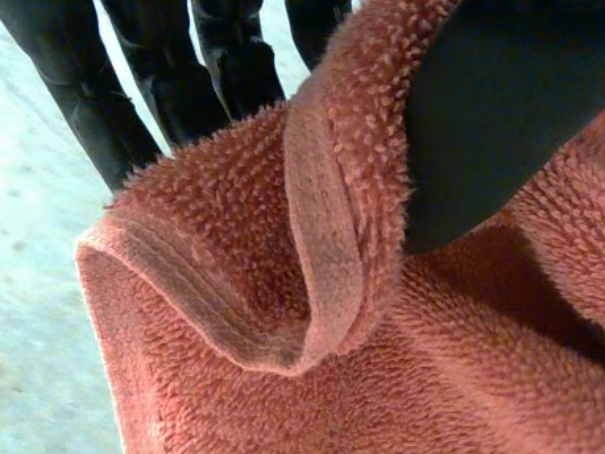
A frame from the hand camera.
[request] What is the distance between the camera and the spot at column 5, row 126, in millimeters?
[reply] Looks like 604 millimeters.
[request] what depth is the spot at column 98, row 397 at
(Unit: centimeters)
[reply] 58.5 centimeters or so.
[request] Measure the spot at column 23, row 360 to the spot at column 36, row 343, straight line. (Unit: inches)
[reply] roughly 0.9 inches
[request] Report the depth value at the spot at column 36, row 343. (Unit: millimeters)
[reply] Estimated at 573 millimeters.
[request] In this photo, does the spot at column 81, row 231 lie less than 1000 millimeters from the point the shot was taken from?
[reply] yes
